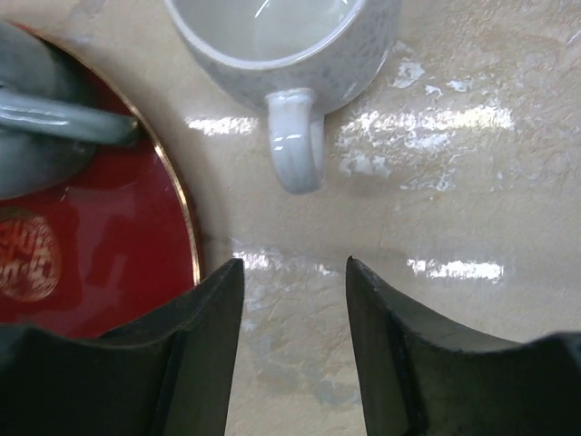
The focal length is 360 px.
how far is the hand from the teal mug at pixel column 53, row 127 at the finger tips
(Unit: cm) Number only.
12.7
Give the depth of the white mug at pixel column 293, row 59 relative to the camera. (Unit: cm) Number only.
12.0
